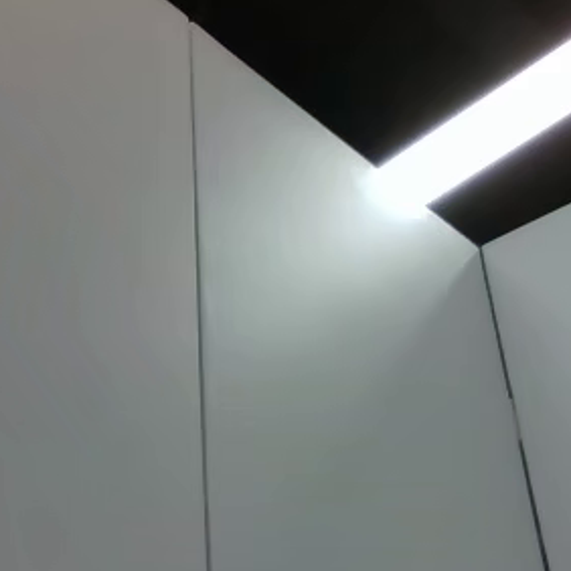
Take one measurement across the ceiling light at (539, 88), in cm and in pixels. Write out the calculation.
Real size ≈ 14.2 cm
Opposite edges: (527, 69), (560, 118)
Apparent size = sqrt((560 - 527)^2 + (118 - 69)^2) = 59 px
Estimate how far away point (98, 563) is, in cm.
66.0
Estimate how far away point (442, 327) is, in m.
1.096
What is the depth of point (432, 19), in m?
2.860
